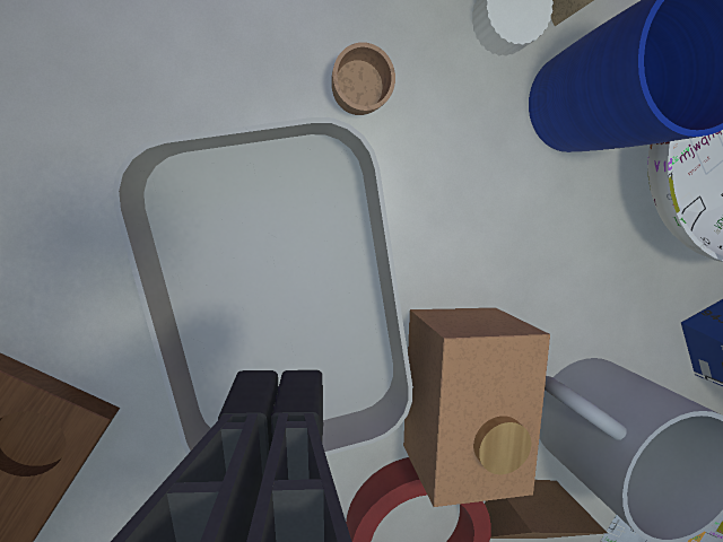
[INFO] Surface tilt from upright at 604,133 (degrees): 2°
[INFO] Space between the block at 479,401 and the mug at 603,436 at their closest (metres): 0.017m
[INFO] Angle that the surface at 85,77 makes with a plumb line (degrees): 90°
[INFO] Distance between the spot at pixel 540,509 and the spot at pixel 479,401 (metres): 0.125m
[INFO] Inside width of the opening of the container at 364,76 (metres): 0.031m
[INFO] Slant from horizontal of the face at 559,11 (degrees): 90°
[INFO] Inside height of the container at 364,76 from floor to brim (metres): 0.017m
